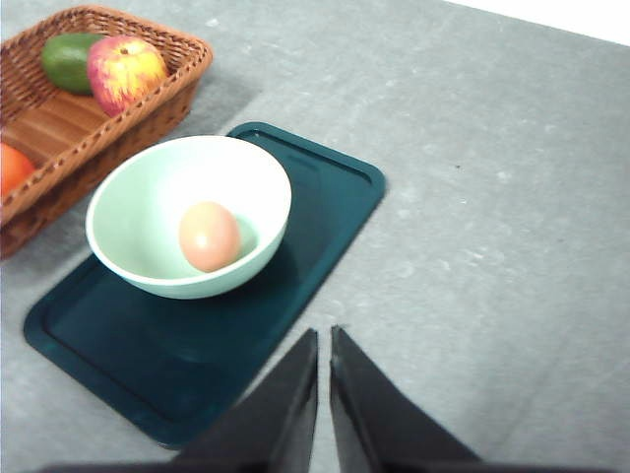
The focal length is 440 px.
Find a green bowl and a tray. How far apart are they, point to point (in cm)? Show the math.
Green bowl: pixel (148, 222), depth ≈ 32.7 cm
Tray: pixel (306, 211), depth ≈ 37.2 cm
Difference across the image ≈ 11.5 cm
Depth difference = 37.2 - 32.7 = 4.5 cm
Straight-line distance = √(difference across the image² + depth difference²) = √(11.5² + 4.5²) = 12.3 cm
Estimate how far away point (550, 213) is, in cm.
37.5
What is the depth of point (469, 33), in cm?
55.1
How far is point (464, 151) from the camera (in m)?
0.421
